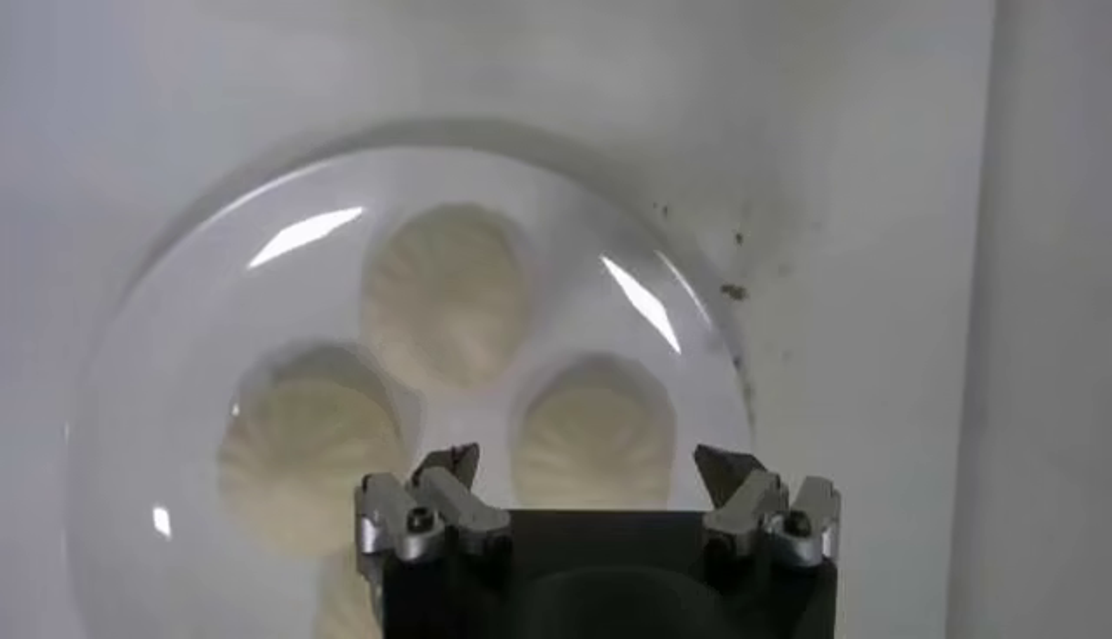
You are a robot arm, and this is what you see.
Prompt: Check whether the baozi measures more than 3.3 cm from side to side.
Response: Yes.

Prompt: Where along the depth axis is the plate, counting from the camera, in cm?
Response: 25.8 cm.

